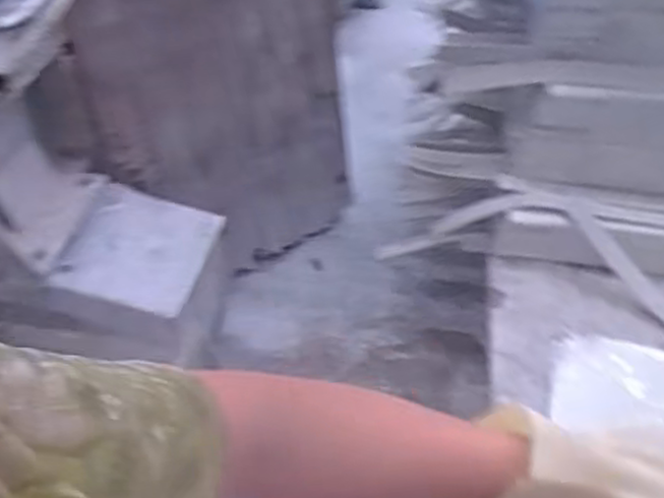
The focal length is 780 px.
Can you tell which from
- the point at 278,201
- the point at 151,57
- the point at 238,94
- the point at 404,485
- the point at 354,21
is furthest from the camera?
the point at 354,21

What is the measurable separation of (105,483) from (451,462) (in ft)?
0.668

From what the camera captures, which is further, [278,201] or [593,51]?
[278,201]

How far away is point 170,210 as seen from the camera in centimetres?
144.5

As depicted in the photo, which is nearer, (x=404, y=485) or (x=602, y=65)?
(x=404, y=485)

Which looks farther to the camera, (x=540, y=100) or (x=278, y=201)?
(x=278, y=201)

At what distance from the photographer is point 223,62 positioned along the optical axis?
1497 millimetres

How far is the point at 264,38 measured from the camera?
1.516 m

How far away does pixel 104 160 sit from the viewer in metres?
1.492

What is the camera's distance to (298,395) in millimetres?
401

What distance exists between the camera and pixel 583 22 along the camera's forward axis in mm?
1400

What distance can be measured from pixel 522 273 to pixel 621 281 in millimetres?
180

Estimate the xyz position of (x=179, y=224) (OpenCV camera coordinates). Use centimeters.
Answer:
(-27.8, -4.5, 142.2)

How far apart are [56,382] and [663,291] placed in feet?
4.450

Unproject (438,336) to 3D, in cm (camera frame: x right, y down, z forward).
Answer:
(23.4, 19.3, 171.8)

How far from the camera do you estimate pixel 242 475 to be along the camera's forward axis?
0.398 meters

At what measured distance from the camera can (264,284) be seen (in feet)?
5.989

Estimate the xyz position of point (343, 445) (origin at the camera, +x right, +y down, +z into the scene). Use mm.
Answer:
(6, 103, 408)

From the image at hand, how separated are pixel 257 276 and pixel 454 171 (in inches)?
20.96

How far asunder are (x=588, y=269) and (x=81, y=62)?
993 mm

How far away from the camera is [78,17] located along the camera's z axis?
1.282 meters

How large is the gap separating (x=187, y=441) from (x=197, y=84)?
126.0 cm

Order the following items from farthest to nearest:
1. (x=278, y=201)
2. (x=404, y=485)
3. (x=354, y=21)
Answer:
(x=354, y=21), (x=278, y=201), (x=404, y=485)
